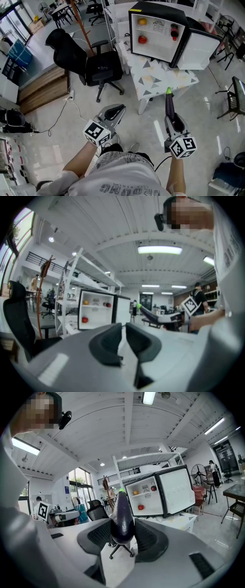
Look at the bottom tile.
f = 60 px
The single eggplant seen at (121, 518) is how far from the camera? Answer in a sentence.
From the lens, the single eggplant seen at (121, 518) is about 0.10 metres away.

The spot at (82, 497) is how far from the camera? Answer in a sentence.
From the lens, the spot at (82, 497) is about 4.05 metres away.

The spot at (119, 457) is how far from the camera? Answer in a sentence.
From the lens, the spot at (119, 457) is about 4.37 metres away.

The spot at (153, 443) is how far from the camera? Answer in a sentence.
From the lens, the spot at (153, 443) is about 1.68 metres away.

